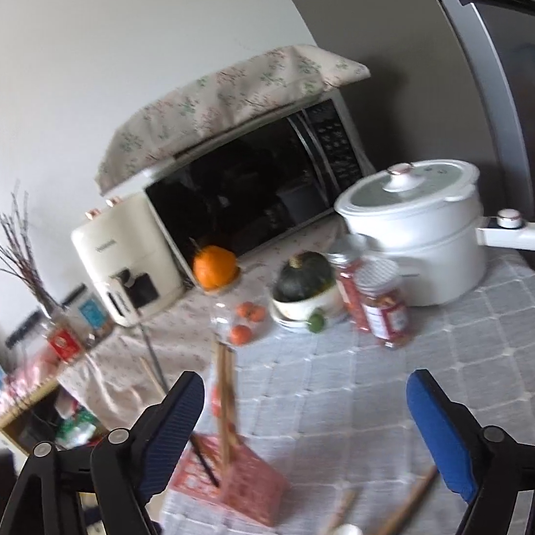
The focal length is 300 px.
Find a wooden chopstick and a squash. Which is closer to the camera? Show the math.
Wooden chopstick: at (395, 530), depth ≈ 20.8 cm
Squash: at (213, 268), depth ≈ 49.9 cm
Depths: 20.8 < 49.9
Answer: wooden chopstick
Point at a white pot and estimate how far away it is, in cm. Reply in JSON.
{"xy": [419, 213], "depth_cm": 35.0}
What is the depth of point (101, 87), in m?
0.60
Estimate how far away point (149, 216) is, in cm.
63.9
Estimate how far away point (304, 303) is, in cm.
46.9
